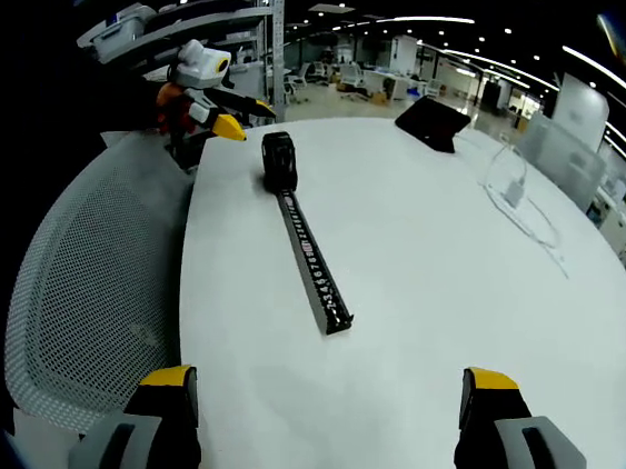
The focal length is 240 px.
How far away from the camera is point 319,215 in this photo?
30.8cm

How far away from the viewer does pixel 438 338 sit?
0.185 meters

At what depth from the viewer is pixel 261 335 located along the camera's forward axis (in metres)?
0.195

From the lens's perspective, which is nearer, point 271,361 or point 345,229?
point 271,361

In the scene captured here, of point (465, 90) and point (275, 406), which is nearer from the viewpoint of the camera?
point (275, 406)

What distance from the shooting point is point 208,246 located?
273mm

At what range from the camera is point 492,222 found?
0.302m

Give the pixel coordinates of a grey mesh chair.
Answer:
(93, 293)

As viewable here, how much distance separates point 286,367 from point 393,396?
0.093 metres

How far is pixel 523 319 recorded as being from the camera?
0.601 feet

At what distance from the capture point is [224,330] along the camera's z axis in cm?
19.7

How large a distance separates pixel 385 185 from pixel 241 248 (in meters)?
0.239

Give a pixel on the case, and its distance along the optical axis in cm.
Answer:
(279, 158), 34.8 cm

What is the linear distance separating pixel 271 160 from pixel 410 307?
0.284 meters

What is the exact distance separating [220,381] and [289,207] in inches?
9.13

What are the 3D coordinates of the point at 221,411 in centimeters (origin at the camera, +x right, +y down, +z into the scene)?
(-7.9, 14.3, 14.3)

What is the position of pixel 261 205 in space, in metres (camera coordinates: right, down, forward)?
(-0.073, -0.042, 0.331)

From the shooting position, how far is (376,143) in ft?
1.572
